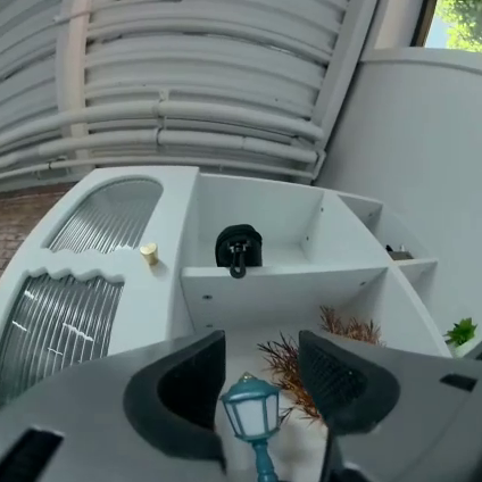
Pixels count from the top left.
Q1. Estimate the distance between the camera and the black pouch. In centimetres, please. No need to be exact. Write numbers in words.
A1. Twenty centimetres.

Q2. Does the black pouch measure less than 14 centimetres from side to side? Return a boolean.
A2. True

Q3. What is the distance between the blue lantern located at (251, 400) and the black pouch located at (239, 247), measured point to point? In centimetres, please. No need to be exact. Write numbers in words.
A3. Eighteen centimetres.

